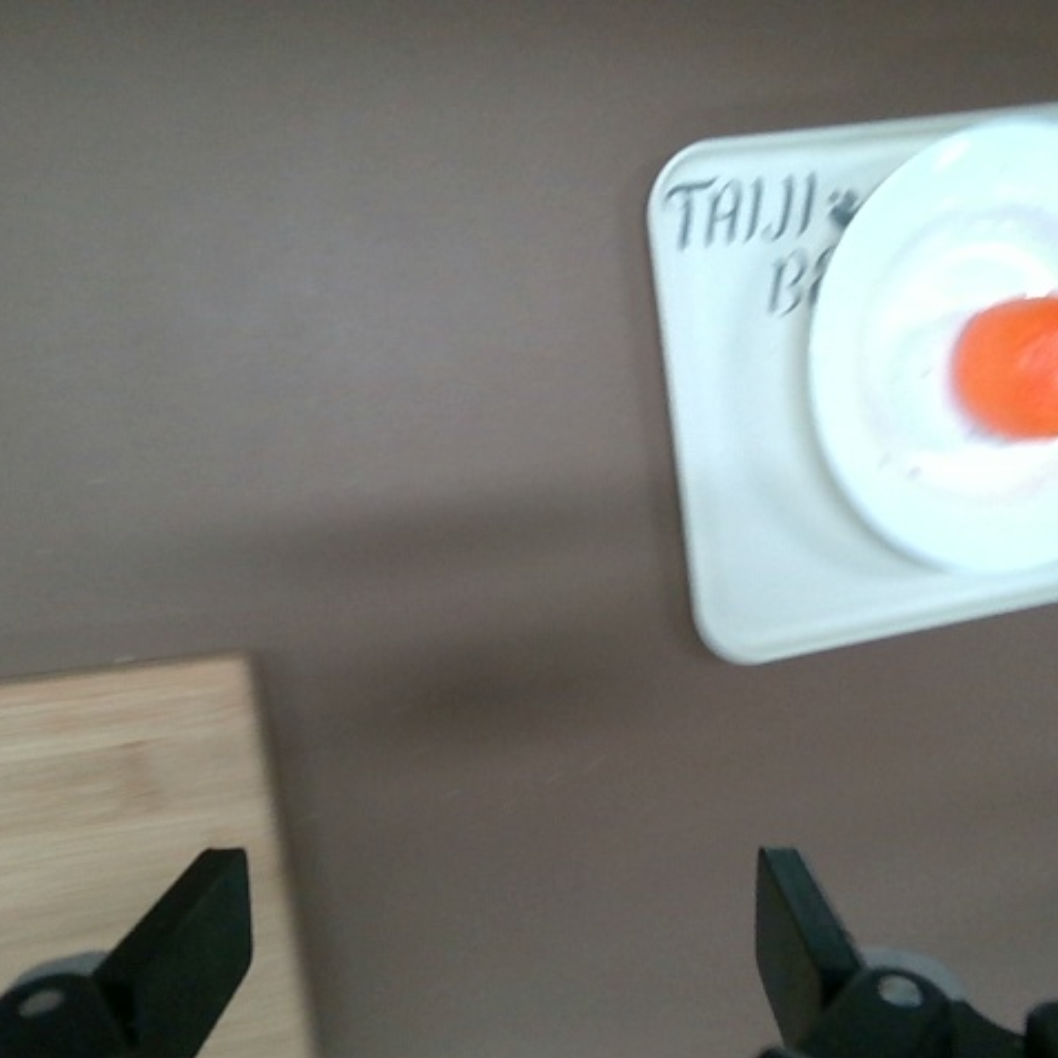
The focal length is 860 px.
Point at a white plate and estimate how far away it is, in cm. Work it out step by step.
Pixel: (1012, 209)
Edges: (1006, 120), (1006, 568)
Size in pixels = 568 - 120 = 448 px
True size ≈ 23.8 cm
Depth = focal length · true size / size in pixels = 860 · 23.8 / 448 = 45.7 cm
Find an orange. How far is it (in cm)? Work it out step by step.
Pixel: (1036, 360)
Edges: (1029, 297), (1043, 436)
Size in pixels = √((1043 - 1029)² + (436 - 297)²) = 140 px
True size ≈ 7.3 cm
Depth = focal length · true size / size in pixels = 860 · 7.3 / 140 = 44.8 cm
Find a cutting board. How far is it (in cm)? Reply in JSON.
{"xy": [23, 815], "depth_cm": 40.2}
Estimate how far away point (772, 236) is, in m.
0.445
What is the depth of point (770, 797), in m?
0.489
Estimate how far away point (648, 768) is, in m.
0.472
